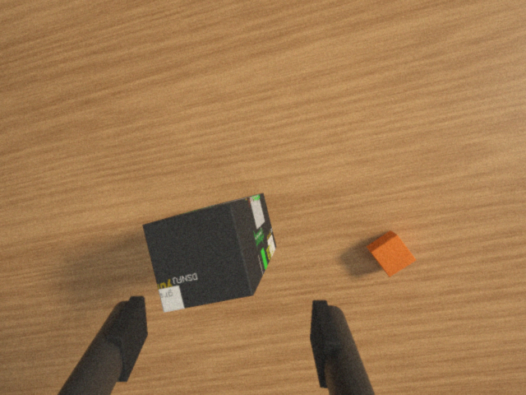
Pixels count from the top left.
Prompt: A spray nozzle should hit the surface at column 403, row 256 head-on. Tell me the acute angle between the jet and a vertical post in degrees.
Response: 0°.

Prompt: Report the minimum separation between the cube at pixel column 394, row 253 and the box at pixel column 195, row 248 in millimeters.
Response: 71mm.

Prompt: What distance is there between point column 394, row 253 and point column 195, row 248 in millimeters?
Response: 159mm.

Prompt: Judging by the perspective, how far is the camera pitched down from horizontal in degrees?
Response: 82°.

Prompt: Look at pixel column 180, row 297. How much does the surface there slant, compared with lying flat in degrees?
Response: 0°.

